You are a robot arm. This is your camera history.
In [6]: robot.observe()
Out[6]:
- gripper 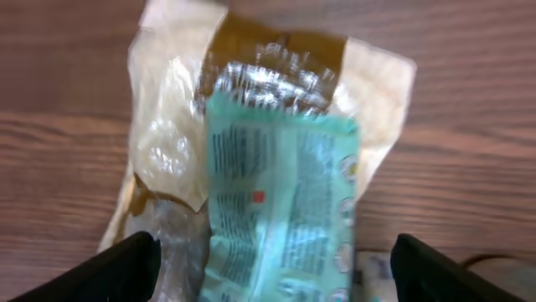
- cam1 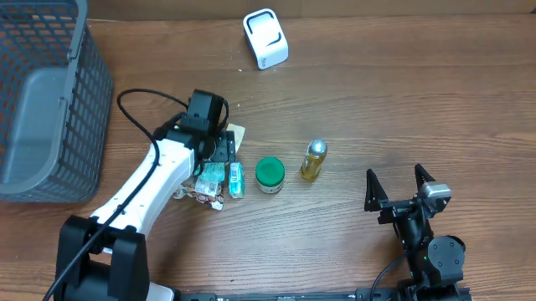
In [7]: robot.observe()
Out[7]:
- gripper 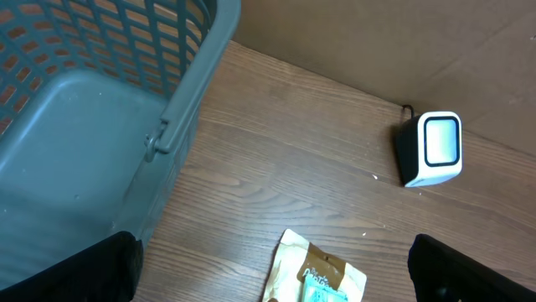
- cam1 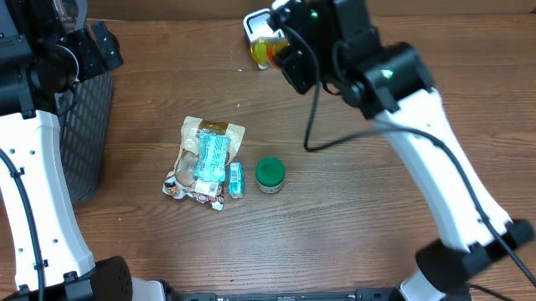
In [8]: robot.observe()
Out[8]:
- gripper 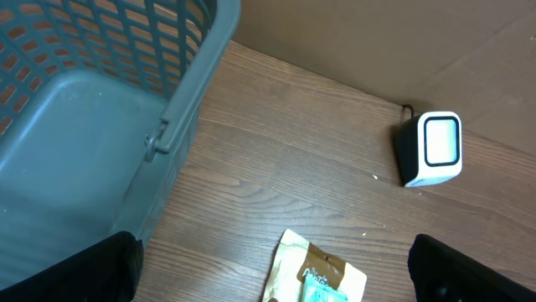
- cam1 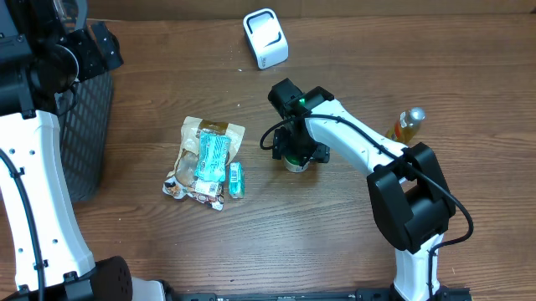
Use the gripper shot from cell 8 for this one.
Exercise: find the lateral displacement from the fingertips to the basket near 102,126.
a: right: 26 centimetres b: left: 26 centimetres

b

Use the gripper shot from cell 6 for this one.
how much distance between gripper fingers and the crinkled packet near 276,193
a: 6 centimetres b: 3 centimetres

b

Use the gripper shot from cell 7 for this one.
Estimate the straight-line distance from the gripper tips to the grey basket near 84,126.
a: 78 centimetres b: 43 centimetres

b

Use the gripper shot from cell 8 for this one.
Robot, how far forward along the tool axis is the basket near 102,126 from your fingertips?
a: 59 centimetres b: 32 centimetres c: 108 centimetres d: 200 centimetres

b

